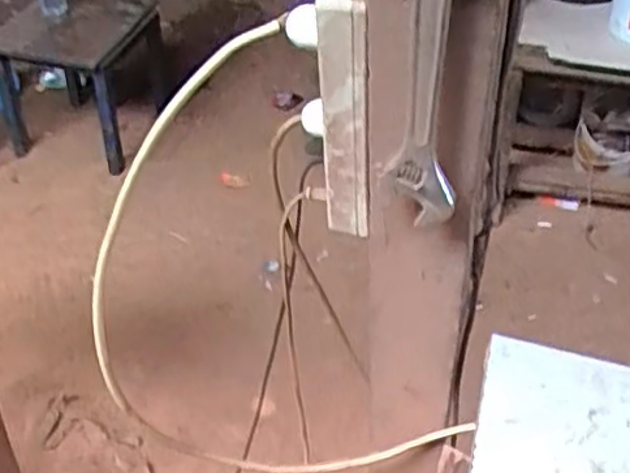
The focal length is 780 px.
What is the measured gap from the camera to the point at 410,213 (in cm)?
64.8

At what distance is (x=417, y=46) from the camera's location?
0.52 m

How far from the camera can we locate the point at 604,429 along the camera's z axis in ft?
2.12

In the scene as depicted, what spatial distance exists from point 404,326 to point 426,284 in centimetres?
9.1

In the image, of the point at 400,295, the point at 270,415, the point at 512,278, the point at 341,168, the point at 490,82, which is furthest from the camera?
the point at 512,278

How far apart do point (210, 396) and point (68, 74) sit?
104.9 cm

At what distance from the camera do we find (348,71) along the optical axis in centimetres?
56.8

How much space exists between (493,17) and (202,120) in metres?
1.75

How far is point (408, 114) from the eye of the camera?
0.58 meters

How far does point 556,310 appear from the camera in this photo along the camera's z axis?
183.8 cm

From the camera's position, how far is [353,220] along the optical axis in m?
0.69

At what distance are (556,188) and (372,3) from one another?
1.42m

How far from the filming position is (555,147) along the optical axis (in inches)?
74.39

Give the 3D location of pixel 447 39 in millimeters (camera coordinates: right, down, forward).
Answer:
(88, -131, 514)

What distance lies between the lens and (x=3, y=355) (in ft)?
5.67

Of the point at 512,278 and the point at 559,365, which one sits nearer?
the point at 559,365

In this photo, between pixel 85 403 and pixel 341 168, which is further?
pixel 85 403

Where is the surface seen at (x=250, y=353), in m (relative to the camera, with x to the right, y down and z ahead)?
(-0.139, 0.257, 1.727)

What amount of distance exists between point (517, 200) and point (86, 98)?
1180 mm

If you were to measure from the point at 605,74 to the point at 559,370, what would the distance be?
108.8 centimetres

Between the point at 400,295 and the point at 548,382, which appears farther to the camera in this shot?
the point at 400,295

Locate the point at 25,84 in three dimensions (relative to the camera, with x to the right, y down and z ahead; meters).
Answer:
(-0.810, -0.429, 2.234)

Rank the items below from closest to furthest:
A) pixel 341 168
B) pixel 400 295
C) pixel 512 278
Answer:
pixel 341 168 < pixel 400 295 < pixel 512 278
